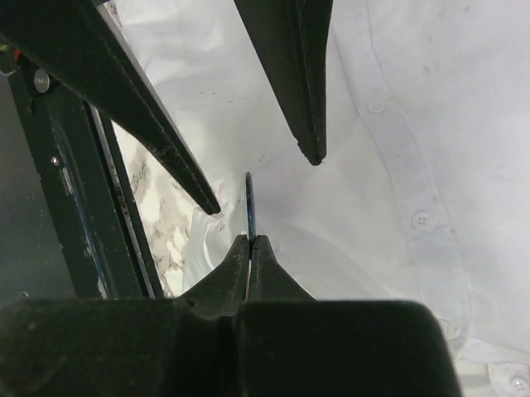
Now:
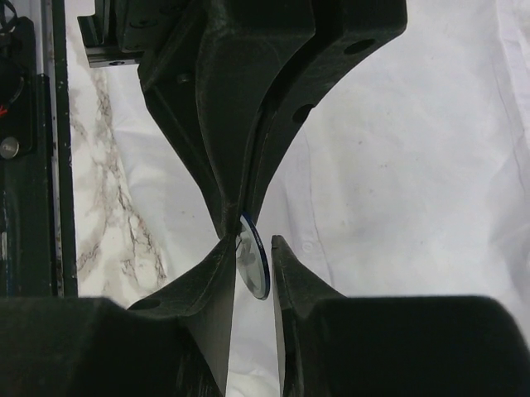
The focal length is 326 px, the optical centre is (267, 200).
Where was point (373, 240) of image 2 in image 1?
[473, 85]
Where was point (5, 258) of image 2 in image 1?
[72, 192]
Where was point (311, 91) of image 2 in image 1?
moved
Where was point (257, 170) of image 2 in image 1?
moved
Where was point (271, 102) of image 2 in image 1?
moved
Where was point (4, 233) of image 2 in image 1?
[64, 169]
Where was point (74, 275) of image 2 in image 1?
[133, 200]
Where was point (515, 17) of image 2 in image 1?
out of view
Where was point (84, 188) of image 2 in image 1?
hidden
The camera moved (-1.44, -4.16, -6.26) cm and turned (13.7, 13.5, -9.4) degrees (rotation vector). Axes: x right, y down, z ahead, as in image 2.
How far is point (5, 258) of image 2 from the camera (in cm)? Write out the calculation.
In image 1: (72, 192)
Lens distortion: small
With the camera's turn undone = (72, 192) rotated by (-13.7, -13.5, 9.4) degrees = (-57, 231)
Disparity in x = -57 - 5 = -62 px
Pixels from centre = -57 - 267 = -324 px
Depth = (focal length · move right - pixels from centre · move ahead) / disparity = (326 · (-1.44) - (-324) · (-6.26)) / (-62) = (-469.44 - 2028.24) / (-62) = -2497.68 / (-62) = 40.3 cm
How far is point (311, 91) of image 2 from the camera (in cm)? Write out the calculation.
In image 1: it moved, so can't triangulate
Depth by eye ≈ 9.7 cm
